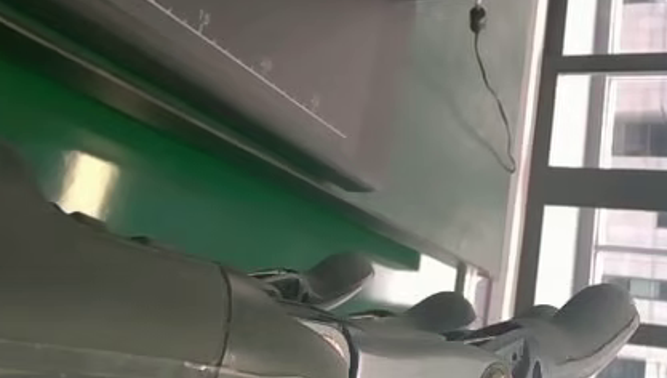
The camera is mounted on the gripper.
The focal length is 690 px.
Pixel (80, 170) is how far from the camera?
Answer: 35.9 cm
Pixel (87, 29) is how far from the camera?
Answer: 29.7 cm
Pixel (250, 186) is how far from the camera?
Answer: 46.2 cm
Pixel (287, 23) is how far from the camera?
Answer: 38.1 cm
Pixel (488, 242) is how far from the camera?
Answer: 77.1 cm
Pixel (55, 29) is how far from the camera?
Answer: 30.1 cm
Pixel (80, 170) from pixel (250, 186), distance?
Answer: 12.4 cm
